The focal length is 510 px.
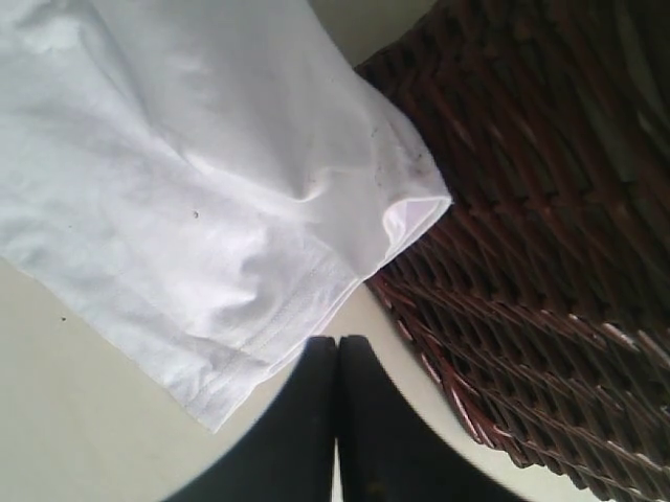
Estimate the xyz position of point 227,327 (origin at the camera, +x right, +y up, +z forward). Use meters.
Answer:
(-0.050, -0.047, 0.247)

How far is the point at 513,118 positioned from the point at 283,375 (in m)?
0.19

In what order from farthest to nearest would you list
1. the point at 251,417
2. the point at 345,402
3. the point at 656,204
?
the point at 251,417
the point at 656,204
the point at 345,402

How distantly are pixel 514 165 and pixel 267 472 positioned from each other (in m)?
0.11

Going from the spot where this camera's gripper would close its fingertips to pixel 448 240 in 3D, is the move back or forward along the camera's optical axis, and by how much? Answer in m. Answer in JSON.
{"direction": "forward", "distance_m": 0.073}

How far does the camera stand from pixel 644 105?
0.10 meters

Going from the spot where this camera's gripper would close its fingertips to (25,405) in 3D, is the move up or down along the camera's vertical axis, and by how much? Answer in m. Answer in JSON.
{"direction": "down", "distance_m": 0.042}

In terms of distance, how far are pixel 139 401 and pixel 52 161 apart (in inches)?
4.56

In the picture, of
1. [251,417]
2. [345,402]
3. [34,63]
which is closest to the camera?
[345,402]

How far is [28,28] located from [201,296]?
13.2 cm

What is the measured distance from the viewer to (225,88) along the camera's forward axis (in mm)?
213

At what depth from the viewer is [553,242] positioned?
149 mm

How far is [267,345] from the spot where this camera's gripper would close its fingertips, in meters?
0.14

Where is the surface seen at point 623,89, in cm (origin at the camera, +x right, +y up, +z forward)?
(6.0, 2.9, 10.7)

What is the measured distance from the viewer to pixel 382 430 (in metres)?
0.08

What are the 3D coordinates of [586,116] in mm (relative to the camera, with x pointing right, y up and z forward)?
(57, 26, 117)

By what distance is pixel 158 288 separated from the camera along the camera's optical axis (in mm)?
240

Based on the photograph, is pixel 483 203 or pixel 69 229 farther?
pixel 69 229

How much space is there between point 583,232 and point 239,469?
107mm

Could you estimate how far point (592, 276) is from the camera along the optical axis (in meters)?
0.14

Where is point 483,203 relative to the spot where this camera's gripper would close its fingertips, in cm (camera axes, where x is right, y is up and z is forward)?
(4.6, 4.2, 4.3)

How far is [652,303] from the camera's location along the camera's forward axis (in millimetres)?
130

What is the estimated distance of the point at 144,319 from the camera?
24.3 centimetres

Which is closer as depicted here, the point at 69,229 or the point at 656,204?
the point at 656,204

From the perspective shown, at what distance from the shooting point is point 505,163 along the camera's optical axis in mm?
145

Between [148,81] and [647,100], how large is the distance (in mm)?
180

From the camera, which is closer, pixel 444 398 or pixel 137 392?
pixel 137 392
